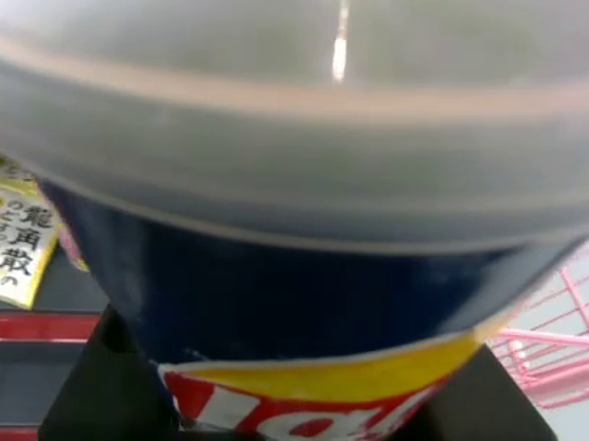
<question>Judging from the image, how far is the spot at pixel (x=555, y=377) from the spot at pixel (x=48, y=245)? In cm, please. Return JSON.</question>
<answer>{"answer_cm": 63.1}</answer>
<question>Tell me the distance from the camera to the spot at pixel (x=88, y=295). In cm, please. Return JSON.</question>
<answer>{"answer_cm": 60.0}</answer>
<question>Compute the depth of the spot at pixel (x=555, y=377) in camera coordinates. In cm, please. Return JSON.</question>
<answer>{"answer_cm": 53.3}</answer>
<question>Give the depth of the spot at pixel (x=48, y=245) relative to the camera. In cm, please. Return JSON.</question>
<answer>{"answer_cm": 60.9}</answer>
<question>What's the camera depth reading for the spot at pixel (x=52, y=309)? In cm, please. Return JSON.</question>
<answer>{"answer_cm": 57.7}</answer>
<question>please estimate depth for the spot at pixel (x=3, y=308)
In cm, please. Return JSON.</question>
<answer>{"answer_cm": 56.0}</answer>
